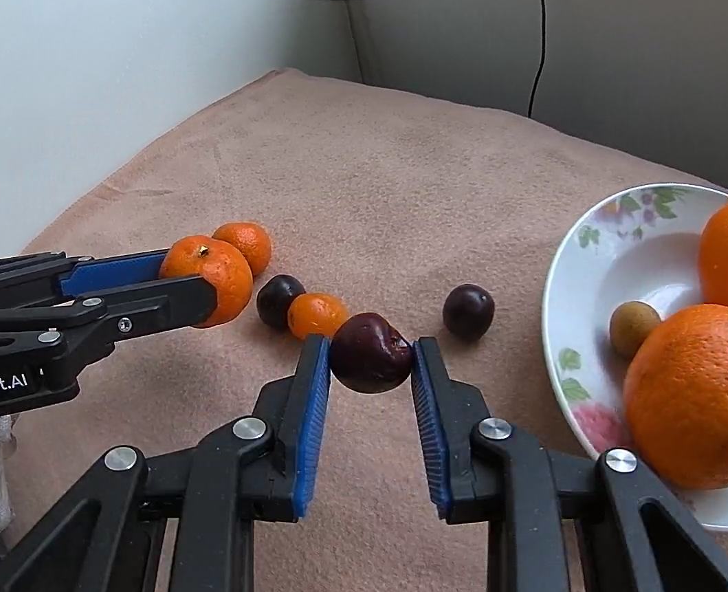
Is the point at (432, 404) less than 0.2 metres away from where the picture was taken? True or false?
True.
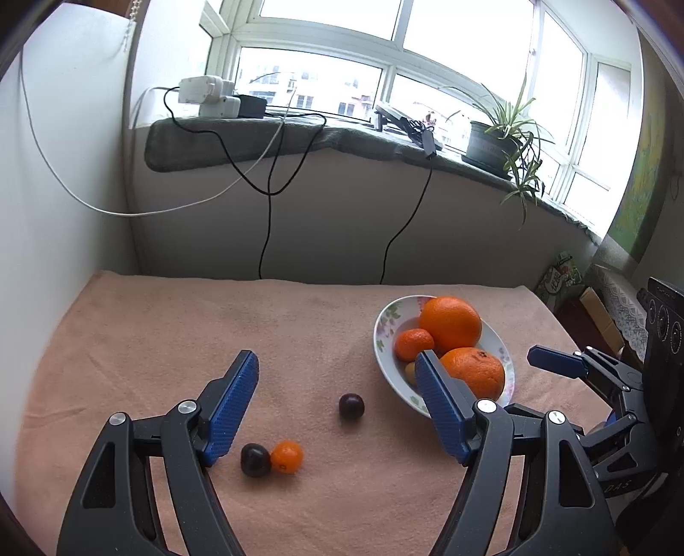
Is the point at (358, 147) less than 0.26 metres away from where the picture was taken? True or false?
False.
